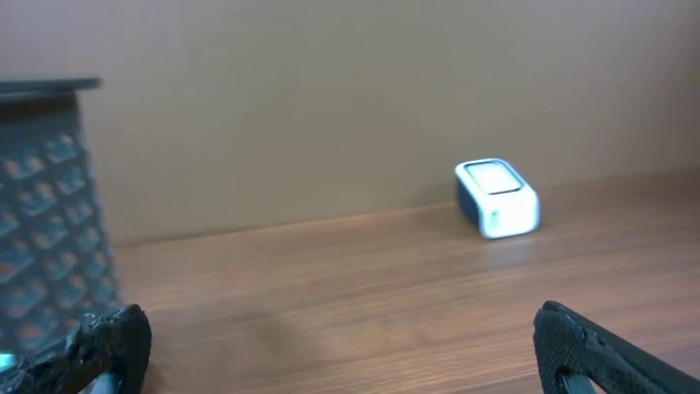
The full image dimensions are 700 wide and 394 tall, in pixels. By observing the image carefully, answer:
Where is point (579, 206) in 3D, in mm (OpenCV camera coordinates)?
(394, 14, 608)

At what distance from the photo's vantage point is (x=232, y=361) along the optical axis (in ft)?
1.179

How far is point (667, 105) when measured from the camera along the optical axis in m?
0.669

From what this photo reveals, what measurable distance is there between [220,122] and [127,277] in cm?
27.3

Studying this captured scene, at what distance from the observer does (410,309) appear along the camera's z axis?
409 millimetres

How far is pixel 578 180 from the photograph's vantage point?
2.309 feet

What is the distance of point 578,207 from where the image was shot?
0.604 meters

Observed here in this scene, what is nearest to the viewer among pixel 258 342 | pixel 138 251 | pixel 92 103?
pixel 258 342

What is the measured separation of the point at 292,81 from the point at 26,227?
424 millimetres

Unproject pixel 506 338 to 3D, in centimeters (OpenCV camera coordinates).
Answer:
(15.7, 14.1, 35.5)

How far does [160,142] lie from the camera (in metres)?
0.569

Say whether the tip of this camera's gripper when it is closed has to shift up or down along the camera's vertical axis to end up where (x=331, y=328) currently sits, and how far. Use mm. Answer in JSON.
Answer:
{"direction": "down", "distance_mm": 110}

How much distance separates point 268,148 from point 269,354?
341 mm

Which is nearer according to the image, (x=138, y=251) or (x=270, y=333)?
(x=270, y=333)

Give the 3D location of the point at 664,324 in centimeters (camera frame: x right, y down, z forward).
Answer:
(31.5, 12.7, 35.3)

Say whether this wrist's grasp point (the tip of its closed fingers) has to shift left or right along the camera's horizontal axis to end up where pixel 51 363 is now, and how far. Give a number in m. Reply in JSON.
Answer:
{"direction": "left", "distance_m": 0.053}

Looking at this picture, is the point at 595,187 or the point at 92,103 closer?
the point at 92,103

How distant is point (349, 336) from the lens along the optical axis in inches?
14.85

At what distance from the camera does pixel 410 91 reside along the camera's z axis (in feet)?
1.944

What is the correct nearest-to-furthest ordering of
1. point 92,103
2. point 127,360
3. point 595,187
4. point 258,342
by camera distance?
point 127,360, point 258,342, point 92,103, point 595,187

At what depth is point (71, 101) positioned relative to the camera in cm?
24.2

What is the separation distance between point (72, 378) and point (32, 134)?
20.5 centimetres

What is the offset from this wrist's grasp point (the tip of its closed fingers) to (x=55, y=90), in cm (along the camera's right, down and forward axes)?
(-18.3, -10.1, 12.4)

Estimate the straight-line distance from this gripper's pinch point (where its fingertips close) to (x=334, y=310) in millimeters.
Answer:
338

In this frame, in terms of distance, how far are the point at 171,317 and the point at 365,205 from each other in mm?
363

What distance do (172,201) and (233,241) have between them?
0.128 metres

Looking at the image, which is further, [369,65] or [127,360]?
[369,65]
